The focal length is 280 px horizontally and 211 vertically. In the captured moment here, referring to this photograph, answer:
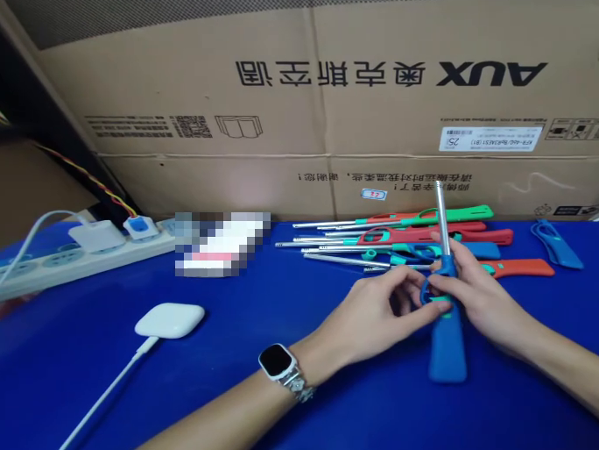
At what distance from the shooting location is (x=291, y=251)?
457mm

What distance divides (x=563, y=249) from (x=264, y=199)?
499 millimetres

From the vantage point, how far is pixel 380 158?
411 mm

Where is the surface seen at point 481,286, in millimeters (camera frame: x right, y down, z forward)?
(161, 75, 228)

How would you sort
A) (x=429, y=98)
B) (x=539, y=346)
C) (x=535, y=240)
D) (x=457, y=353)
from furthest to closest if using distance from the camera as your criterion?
(x=535, y=240) → (x=429, y=98) → (x=457, y=353) → (x=539, y=346)

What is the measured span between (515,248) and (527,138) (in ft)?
0.75

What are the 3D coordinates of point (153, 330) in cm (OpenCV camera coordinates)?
(-14.4, 14.3, 37.0)

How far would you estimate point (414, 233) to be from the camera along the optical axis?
0.41 meters

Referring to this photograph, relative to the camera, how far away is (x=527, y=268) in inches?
13.06

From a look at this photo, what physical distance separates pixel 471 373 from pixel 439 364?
0.04 metres

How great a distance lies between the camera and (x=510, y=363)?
0.25m

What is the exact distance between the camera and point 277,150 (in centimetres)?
43.8

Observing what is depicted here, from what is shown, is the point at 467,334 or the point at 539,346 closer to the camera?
the point at 539,346

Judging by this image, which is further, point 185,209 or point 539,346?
point 185,209

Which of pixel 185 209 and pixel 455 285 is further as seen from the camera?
pixel 185 209

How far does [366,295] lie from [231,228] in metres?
0.28

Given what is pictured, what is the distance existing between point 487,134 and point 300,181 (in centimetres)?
30.7

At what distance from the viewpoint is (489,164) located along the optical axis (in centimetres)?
37.1

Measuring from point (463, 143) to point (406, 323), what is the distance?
1.064 ft

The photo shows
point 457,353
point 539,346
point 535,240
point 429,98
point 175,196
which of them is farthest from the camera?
point 175,196

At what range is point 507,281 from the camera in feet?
1.12

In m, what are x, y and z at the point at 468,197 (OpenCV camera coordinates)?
(0.290, -0.063, 0.430)

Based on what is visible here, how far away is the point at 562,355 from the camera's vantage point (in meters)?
0.18
